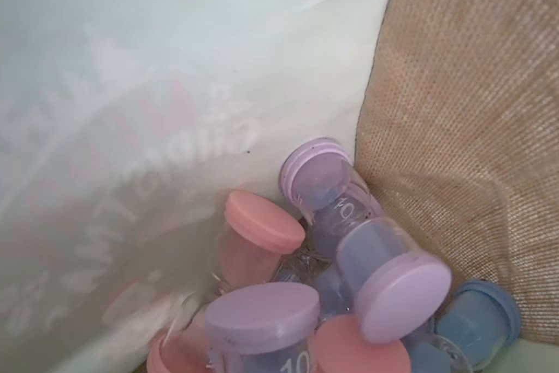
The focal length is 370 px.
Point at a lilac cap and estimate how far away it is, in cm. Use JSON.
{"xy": [259, 319], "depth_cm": 13.3}
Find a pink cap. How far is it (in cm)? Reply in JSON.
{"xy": [256, 218], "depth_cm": 16.6}
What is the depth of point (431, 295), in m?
0.156
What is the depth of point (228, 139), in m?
0.134
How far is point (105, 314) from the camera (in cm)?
15.6
